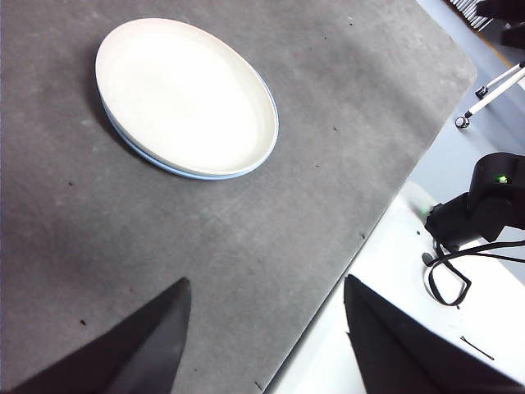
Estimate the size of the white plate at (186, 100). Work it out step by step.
Physical size ≈ 20.9 cm
Opposite edges: (108, 35), (260, 162)
Size in pixels = √((260 - 108)² + (162 - 35)²) = 198 px
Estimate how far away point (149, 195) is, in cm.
36.9
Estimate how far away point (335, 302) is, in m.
0.416
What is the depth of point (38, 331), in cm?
28.1
